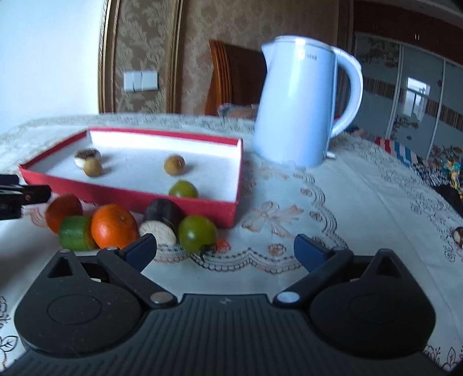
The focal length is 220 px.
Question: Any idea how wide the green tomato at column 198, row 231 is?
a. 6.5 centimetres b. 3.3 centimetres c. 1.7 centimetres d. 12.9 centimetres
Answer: b.

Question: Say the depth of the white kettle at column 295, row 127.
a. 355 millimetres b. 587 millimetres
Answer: a.

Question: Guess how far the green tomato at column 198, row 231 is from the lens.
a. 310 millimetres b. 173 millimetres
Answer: b.

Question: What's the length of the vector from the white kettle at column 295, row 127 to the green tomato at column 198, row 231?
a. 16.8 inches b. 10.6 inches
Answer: b.

